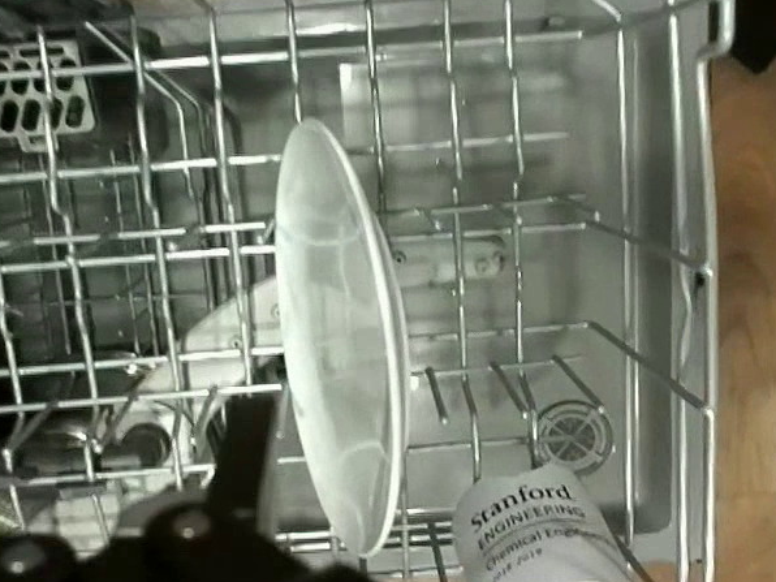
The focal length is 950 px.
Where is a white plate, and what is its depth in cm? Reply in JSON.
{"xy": [336, 277], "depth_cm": 44.1}
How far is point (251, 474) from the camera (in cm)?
13.0
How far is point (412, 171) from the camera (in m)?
0.522
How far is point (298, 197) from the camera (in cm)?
46.3
